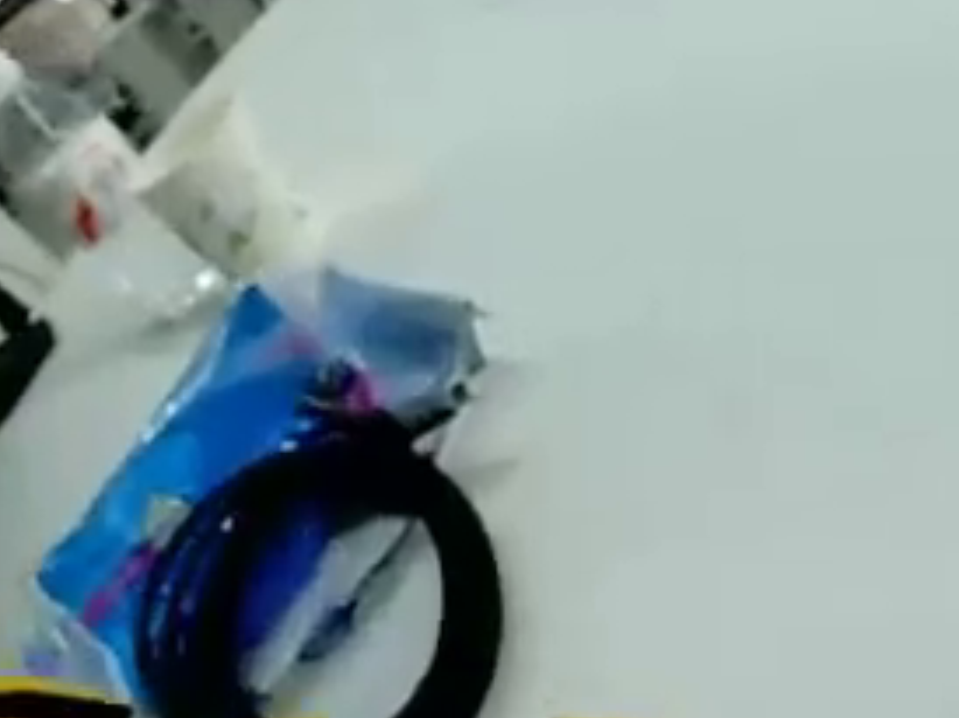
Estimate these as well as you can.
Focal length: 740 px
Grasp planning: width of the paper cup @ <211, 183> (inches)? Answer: Approximately 2.0 inches
